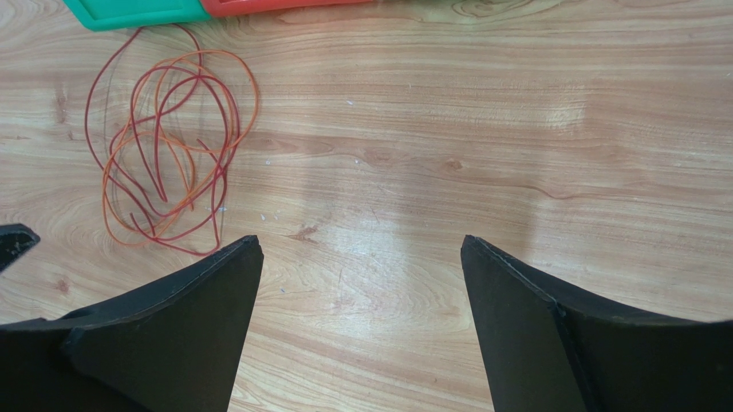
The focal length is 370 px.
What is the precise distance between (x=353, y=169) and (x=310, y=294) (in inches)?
3.65

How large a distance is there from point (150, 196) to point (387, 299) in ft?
0.715

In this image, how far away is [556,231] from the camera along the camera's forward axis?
0.208 m

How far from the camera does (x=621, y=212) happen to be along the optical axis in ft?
0.649

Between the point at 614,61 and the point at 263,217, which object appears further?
the point at 263,217

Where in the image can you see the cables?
(164, 150)

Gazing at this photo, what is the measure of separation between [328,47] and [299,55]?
23mm

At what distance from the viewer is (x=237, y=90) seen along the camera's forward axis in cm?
28.0

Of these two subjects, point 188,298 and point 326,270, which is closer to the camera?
point 188,298

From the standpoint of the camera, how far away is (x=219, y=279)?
0.107 metres

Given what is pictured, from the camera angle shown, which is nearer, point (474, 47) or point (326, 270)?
point (474, 47)

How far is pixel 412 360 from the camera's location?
0.771 ft

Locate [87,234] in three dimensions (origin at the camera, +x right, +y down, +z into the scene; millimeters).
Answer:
(-250, 28, 334)

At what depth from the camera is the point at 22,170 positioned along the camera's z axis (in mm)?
365

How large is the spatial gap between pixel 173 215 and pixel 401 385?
0.219 meters

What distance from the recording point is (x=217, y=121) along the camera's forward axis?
28.6cm

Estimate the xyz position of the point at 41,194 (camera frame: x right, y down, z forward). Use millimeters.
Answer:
(-312, -10, 356)

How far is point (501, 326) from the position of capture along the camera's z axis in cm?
10.7
